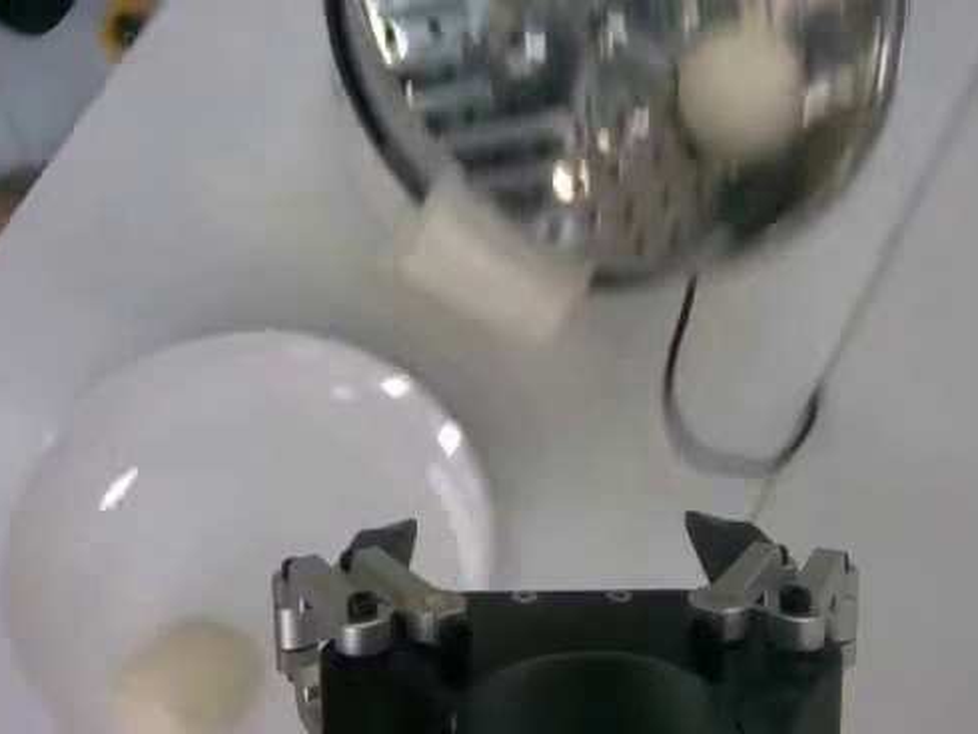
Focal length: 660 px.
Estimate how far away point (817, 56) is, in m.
0.364
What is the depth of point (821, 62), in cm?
36.3
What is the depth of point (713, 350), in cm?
56.6
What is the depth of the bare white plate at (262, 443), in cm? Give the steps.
Physical span ≈ 30.4 cm
Edges: (11, 530), (492, 535)
Span in the image = sqrt((492 - 11)^2 + (535 - 530)^2) = 481 px
Distance = focal length * physical span / span in the image = 660 * 30.4 / 481 = 41.7 cm
